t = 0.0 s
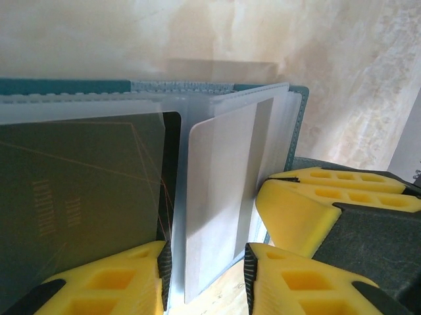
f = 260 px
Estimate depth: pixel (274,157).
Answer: 5.2 inches
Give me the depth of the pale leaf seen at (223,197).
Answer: 4.1 inches
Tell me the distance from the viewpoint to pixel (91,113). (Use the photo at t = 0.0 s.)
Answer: 2.4 inches
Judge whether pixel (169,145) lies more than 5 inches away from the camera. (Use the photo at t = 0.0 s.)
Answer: no
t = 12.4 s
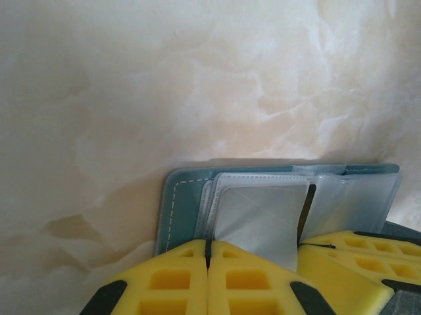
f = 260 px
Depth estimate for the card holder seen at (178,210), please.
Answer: 3.4 inches
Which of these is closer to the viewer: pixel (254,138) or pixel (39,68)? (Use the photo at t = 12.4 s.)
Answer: pixel (39,68)
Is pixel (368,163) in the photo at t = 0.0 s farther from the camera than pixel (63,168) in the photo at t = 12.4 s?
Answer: yes
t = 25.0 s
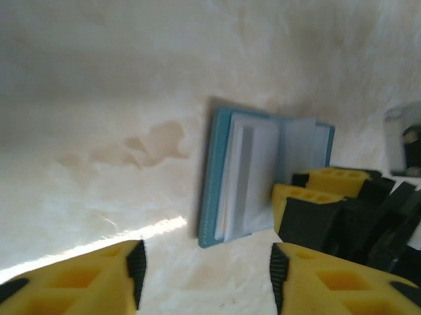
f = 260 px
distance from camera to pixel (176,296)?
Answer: 7.7 inches
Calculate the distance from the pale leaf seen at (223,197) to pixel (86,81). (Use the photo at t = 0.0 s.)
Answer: 2.5 inches
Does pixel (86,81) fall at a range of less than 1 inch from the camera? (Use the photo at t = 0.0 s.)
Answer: no
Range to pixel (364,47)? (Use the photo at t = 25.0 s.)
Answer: 11.3 inches
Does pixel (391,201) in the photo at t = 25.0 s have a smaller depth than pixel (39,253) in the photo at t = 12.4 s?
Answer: no
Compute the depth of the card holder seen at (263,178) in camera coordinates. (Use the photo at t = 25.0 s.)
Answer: 8.5 inches
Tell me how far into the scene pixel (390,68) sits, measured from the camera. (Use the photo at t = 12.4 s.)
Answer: 5.2 inches
